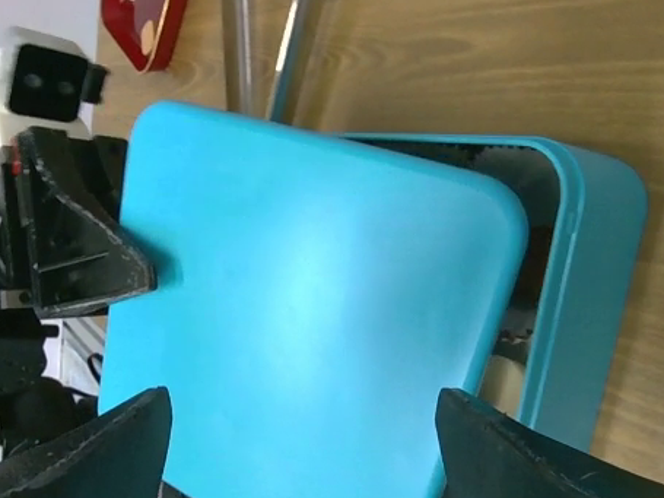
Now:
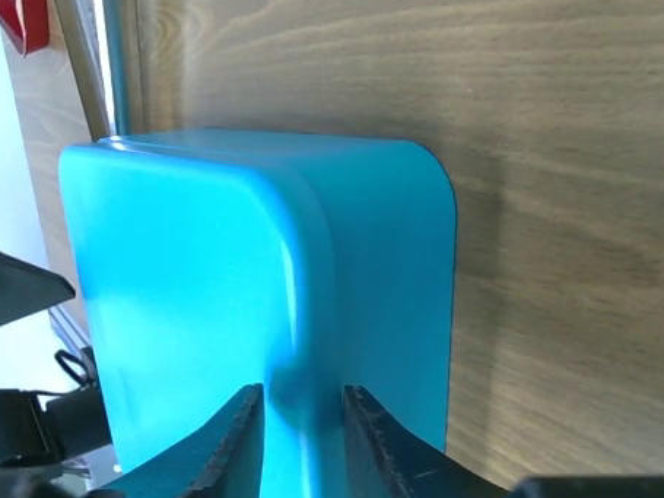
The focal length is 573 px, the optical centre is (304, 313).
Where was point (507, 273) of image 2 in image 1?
out of view
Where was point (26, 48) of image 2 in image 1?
[149, 66]
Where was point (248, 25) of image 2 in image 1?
[444, 64]
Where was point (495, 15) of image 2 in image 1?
out of view
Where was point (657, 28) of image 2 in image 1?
out of view
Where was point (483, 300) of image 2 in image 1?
[663, 280]
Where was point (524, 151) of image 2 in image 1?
out of view
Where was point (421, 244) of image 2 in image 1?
[631, 228]
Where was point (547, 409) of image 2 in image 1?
out of view
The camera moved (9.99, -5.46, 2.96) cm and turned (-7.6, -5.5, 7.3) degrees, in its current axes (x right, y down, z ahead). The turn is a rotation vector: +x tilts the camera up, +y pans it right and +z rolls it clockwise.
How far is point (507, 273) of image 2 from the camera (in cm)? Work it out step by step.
Same point in image 1: out of view, so can't triangulate
Depth ≈ 15.8 cm
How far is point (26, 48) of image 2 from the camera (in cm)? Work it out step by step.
Same point in image 1: (149, 66)
Lens distortion: small
Corrected for the turn = (149, 66) rotated by (7.6, 5.5, -7.3) degrees = (162, -3)
Disparity in x = 162 - 26 = 136 px
Pixels from centre = 162 - 304 = -142 px
Depth = (focal length × move right - pixels from centre × move ahead) / disparity = (573 × 9.99 - (-142) × 2.96) / 136 = (5724.27 - (-420.32)) / 136 = 6144.59 / 136 = 45.2 cm
